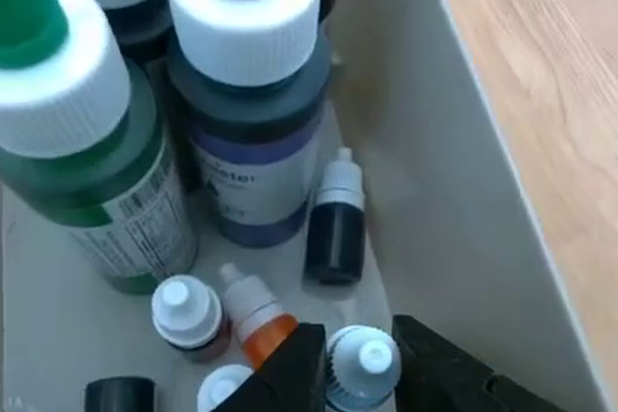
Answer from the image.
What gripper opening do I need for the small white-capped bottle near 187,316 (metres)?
About 0.018 m, judging by the image.
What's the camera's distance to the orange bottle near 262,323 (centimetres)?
13.3 cm from the camera.
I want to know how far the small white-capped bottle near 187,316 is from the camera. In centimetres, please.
That's 12.3 cm.
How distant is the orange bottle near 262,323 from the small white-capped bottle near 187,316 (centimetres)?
Straight line: 2.1 cm.
